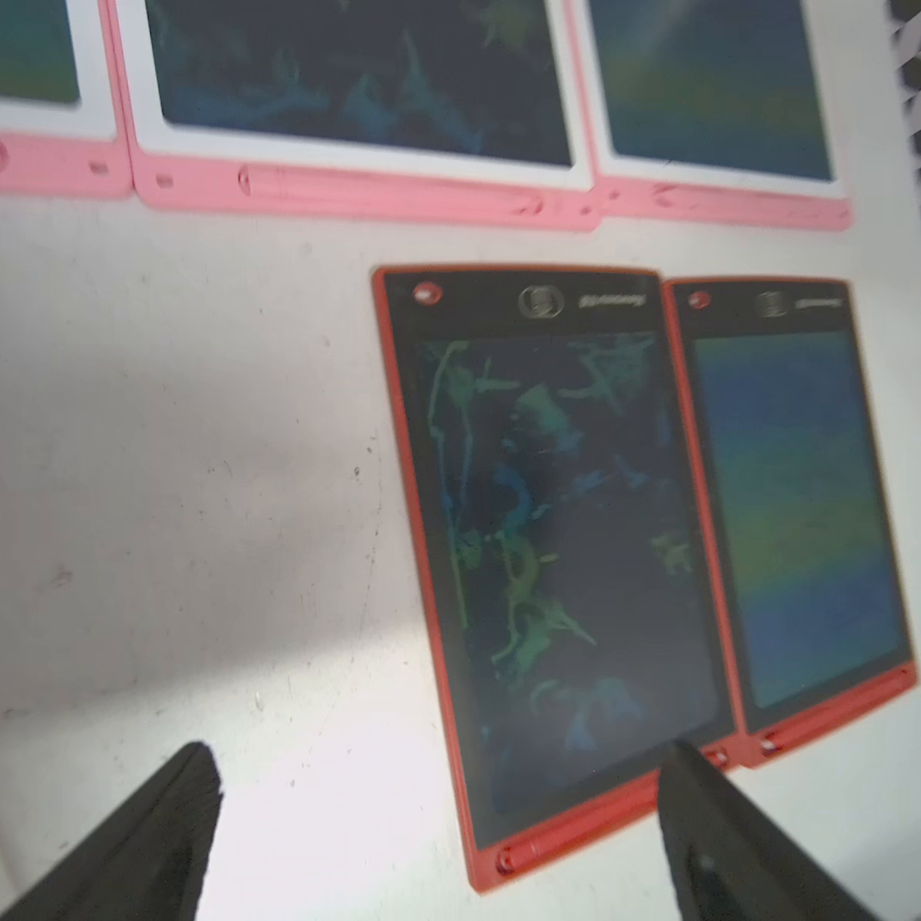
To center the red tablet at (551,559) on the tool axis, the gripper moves 6.7 cm right and 3.7 cm down.
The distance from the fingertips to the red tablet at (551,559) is 13.6 cm.
